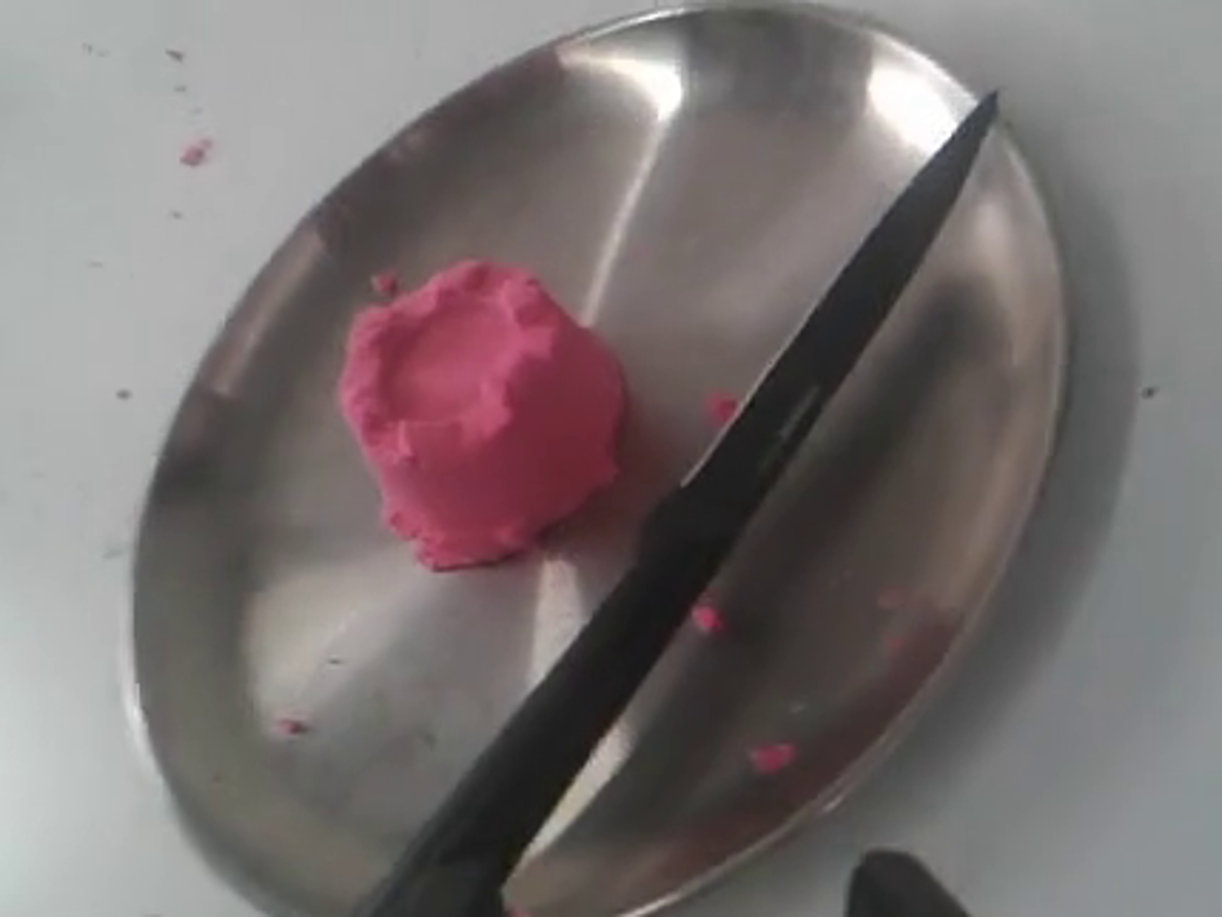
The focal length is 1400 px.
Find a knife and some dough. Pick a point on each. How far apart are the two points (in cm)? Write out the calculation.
Knife: at (707, 539), depth ≈ 30.7 cm
Dough: at (482, 411), depth ≈ 32.6 cm
Gap in the image plane ≈ 6.0 cm
Depth gap = 32.6 − 30.7 = 1.9 cm
Straight-line distance = √(gap in the image plane² + depth gap²) = √(6.0² + 1.9²) = 6.3 cm
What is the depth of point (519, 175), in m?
0.395
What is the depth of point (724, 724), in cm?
30.2
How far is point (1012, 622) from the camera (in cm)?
28.9
